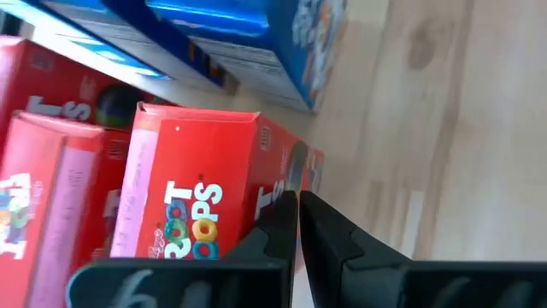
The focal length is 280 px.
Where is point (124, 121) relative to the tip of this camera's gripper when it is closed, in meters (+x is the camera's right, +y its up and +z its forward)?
(-0.096, 0.039, 0.046)

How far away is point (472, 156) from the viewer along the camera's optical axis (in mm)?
205

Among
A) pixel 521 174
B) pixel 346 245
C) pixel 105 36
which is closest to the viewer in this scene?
pixel 346 245

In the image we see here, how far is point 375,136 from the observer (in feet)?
0.74

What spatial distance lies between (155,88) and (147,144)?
0.18 m

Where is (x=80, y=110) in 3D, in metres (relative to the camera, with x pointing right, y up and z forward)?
(-0.093, 0.022, 0.131)

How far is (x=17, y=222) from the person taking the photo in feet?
0.31

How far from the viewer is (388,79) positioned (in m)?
0.23

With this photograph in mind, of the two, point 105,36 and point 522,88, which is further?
point 522,88

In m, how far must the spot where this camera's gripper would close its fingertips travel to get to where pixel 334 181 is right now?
0.13

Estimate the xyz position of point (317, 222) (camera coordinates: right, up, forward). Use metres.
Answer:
(0.012, -0.019, 0.078)

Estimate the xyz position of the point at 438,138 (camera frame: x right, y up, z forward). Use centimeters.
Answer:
(12.6, 1.4, 21.2)

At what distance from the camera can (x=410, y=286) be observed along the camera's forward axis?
0.120 ft

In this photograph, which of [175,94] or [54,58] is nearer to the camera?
[54,58]

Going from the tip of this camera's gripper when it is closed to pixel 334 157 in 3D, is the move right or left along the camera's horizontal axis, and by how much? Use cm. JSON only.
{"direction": "right", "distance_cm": 3.9}

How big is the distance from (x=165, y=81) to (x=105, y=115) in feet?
0.33

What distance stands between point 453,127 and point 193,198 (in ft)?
0.70

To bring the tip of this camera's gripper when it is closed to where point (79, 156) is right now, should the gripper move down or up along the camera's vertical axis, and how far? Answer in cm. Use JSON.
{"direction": "up", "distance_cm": 1.9}

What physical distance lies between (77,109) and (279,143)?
103 millimetres

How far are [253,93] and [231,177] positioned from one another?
0.474 feet

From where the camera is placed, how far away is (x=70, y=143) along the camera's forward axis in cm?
9.4

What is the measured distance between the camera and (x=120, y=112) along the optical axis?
15.2 cm

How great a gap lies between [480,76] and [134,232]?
249mm

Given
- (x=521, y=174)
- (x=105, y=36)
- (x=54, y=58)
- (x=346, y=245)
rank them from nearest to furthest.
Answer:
1. (x=346, y=245)
2. (x=54, y=58)
3. (x=105, y=36)
4. (x=521, y=174)

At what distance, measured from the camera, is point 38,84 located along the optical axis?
11.4 cm

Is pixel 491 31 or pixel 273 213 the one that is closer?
pixel 273 213

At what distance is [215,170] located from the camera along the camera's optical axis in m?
0.07
